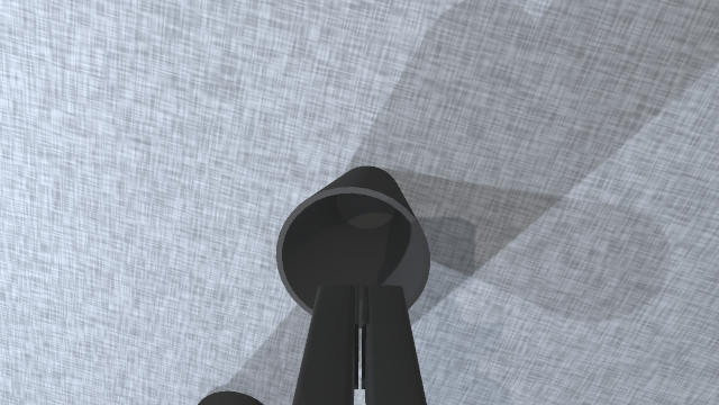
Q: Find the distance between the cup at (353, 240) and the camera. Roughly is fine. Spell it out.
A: two hundred sixty-two millimetres
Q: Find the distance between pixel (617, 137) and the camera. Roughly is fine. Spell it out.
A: two hundred forty-nine millimetres
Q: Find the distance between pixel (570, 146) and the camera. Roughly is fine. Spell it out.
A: two hundred fifty-four millimetres
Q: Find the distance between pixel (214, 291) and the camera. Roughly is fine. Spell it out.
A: three hundred seventeen millimetres
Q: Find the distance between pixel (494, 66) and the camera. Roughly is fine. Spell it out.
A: two hundred forty-three millimetres
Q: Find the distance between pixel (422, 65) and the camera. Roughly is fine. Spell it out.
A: two hundred forty-seven millimetres
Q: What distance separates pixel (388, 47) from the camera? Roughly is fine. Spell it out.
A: two hundred forty-five millimetres
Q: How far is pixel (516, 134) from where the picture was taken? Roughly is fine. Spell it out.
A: two hundred fifty-five millimetres
